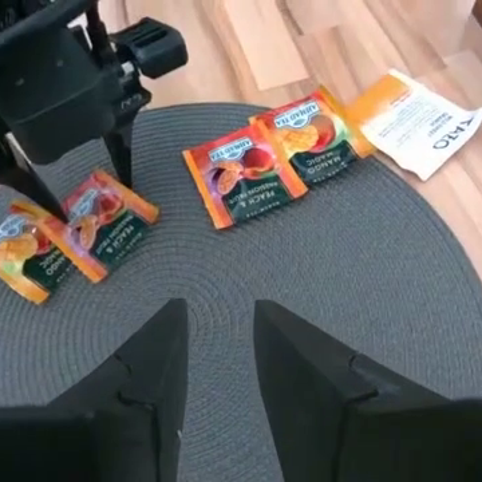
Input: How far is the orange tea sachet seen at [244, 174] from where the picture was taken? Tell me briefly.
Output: Close to 30.5 cm.
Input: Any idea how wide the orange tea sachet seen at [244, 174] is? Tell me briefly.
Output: Looks like 6.4 cm.
